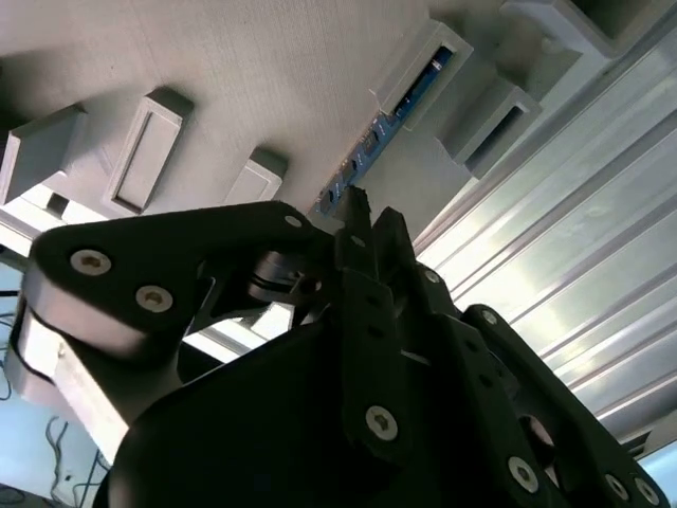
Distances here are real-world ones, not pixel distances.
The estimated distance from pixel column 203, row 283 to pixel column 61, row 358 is 1.2 inches.
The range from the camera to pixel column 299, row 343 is 3.3 inches.
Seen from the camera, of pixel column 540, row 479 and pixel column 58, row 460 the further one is pixel column 58, row 460.
